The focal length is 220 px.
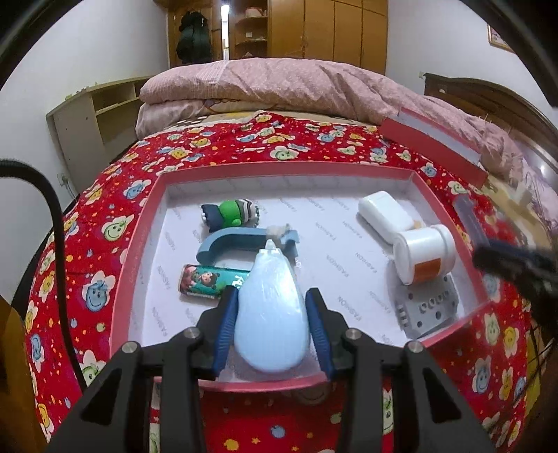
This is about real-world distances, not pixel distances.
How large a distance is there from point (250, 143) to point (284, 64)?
1.814ft

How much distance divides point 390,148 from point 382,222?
12.88 inches

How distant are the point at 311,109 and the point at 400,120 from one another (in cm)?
29.4

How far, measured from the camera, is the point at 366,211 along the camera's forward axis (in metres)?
0.183

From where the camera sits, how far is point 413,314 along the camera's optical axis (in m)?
0.124

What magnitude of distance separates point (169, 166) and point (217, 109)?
46.4 centimetres

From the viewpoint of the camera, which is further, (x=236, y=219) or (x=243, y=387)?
(x=236, y=219)

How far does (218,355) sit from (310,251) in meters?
0.115

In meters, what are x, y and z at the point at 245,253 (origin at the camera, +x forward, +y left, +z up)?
(0.164, 0.019, -0.013)

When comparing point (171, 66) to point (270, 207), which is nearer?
point (270, 207)

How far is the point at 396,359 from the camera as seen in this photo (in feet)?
0.207

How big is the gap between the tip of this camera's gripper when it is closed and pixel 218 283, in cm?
3.4

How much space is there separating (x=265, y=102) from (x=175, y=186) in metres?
0.568

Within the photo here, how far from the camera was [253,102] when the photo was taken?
0.598 meters

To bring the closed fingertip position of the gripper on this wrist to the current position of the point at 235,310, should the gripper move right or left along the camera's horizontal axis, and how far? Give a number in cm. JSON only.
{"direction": "left", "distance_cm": 1.8}

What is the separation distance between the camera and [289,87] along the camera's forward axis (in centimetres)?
57.1

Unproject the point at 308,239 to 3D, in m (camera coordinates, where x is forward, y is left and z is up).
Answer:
(0.176, -0.032, -0.001)

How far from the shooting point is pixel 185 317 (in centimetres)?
13.0

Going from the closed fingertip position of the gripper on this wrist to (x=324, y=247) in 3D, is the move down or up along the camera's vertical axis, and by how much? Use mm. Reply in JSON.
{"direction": "up", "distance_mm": 26}

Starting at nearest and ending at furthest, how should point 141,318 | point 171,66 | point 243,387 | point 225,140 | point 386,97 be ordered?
1. point 243,387
2. point 141,318
3. point 225,140
4. point 386,97
5. point 171,66

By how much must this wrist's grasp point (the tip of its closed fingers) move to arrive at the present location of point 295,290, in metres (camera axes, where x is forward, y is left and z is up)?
(-0.017, -0.015, 0.006)

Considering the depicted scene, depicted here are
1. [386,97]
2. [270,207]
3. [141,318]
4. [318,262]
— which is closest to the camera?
[141,318]

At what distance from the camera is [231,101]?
1.951 ft

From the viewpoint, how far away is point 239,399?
10.1cm

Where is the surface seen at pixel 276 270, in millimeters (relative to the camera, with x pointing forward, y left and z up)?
(122, -4, -19)

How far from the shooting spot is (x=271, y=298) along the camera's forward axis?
11.1 cm
